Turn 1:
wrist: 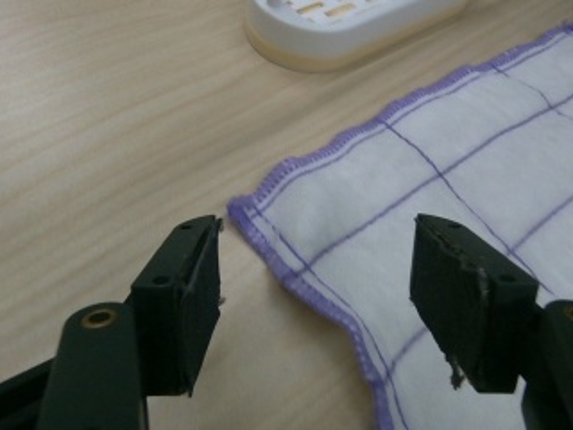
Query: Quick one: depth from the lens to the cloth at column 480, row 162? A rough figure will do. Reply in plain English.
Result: In this image, the depth of the cloth at column 480, row 162 is roughly 0.19 m.
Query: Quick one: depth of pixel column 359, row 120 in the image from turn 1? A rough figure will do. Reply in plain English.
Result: Pixel column 359, row 120 in the image from turn 1 is at a depth of 0.19 m.
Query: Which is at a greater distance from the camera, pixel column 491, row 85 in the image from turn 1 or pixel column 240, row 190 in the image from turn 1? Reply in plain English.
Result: From the camera's viewpoint, the farther of pixel column 491, row 85 in the image from turn 1 and pixel column 240, row 190 in the image from turn 1 is pixel column 491, row 85 in the image from turn 1.
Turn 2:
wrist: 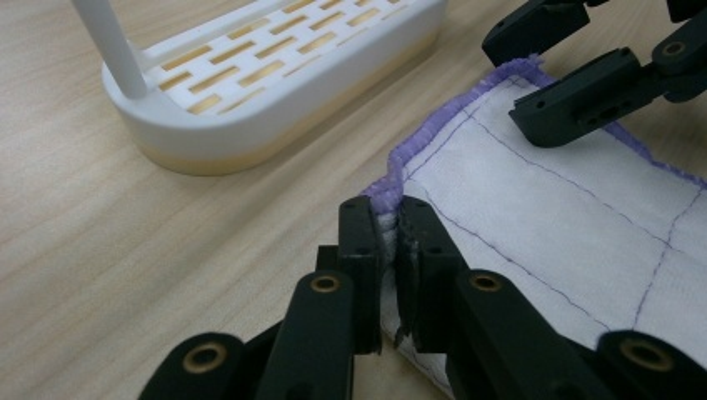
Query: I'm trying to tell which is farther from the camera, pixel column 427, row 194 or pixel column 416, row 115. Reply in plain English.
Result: In terms of distance to the camera, between pixel column 427, row 194 and pixel column 416, row 115 the larger belongs to pixel column 416, row 115.
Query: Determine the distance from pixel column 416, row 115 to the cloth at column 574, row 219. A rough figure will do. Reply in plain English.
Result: From pixel column 416, row 115 to the cloth at column 574, row 219 it is 0.07 m.
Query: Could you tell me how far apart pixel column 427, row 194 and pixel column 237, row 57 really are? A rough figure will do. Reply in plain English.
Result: The real-world distance between pixel column 427, row 194 and pixel column 237, row 57 is approximately 0.10 m.
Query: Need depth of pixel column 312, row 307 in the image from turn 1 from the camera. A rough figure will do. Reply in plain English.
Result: Pixel column 312, row 307 in the image from turn 1 lies at roughly 0.14 m from the camera.
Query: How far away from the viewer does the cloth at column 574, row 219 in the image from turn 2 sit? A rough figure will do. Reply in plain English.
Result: The cloth at column 574, row 219 in the image from turn 2 lies at roughly 0.12 m from the camera.
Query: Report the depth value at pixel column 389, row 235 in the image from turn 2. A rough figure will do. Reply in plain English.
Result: The depth of pixel column 389, row 235 in the image from turn 2 is 0.09 m.
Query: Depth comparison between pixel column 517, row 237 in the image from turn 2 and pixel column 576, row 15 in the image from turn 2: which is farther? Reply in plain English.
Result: Seen from the camera, of pixel column 517, row 237 in the image from turn 2 and pixel column 576, row 15 in the image from turn 2 the further one is pixel column 576, row 15 in the image from turn 2.
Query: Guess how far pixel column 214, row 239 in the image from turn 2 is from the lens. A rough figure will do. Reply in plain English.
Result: The distance between the camera and pixel column 214, row 239 in the image from turn 2 comes out to 0.12 m.
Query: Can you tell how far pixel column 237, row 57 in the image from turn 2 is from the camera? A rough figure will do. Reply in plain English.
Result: From where the picture was taken, pixel column 237, row 57 in the image from turn 2 is about 0.15 m away.
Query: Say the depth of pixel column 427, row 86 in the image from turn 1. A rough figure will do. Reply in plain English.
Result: From the lens, pixel column 427, row 86 in the image from turn 1 is about 0.21 m away.
